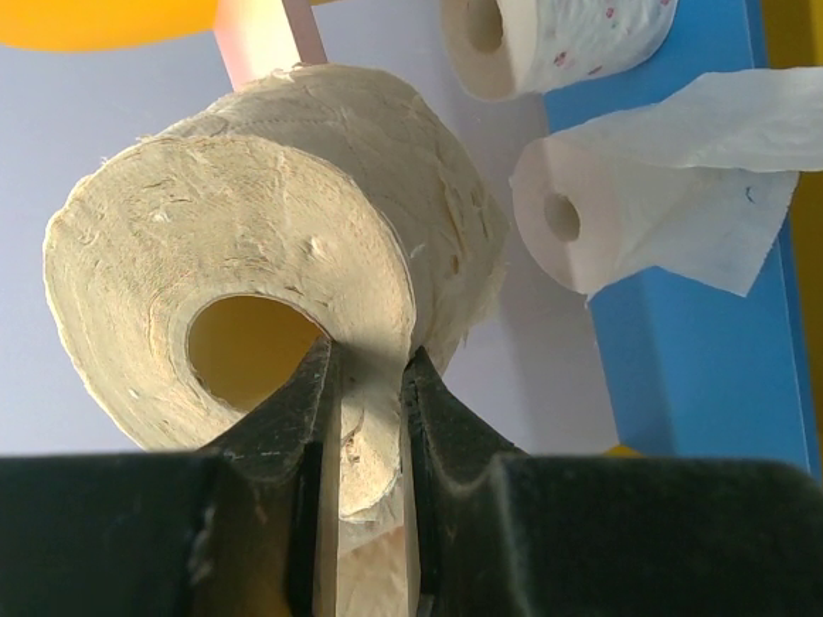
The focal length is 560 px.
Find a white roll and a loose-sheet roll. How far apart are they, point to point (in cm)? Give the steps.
White roll: at (543, 14), depth: about 31.1 cm
Loose-sheet roll: at (313, 205), depth: about 11.7 cm
Offset across the image: about 17.1 cm
Depth offset = 31.1 - 11.7 = 19.4 cm
Total distance = sqrt(offset across the image^2 + depth offset^2) = sqrt(17.1^2 + 19.4^2) = 25.9 cm
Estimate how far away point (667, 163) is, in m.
0.304
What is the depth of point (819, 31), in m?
0.399
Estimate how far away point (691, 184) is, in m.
0.331
